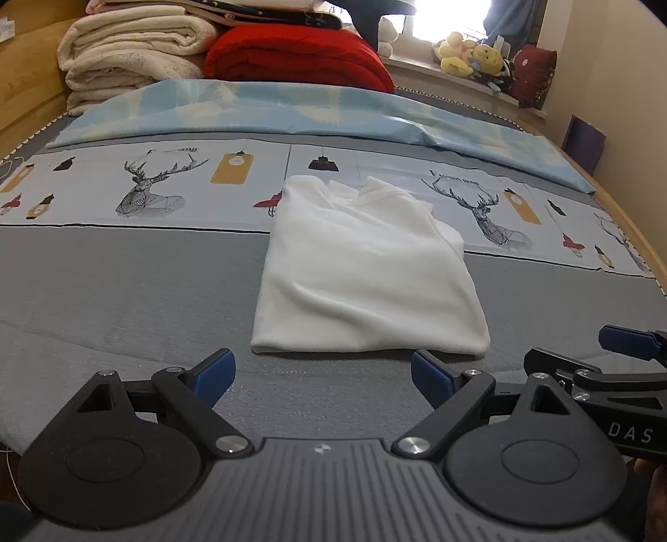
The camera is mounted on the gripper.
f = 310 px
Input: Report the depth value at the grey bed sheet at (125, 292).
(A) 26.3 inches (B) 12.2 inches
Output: B
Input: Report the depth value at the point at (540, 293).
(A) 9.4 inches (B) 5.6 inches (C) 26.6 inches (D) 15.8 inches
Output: D
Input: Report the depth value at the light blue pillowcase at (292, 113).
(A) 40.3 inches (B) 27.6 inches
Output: B
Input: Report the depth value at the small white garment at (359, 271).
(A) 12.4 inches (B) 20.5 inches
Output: A
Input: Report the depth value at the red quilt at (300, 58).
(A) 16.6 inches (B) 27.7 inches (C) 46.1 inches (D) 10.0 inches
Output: B
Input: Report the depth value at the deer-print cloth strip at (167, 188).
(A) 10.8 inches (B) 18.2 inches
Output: B
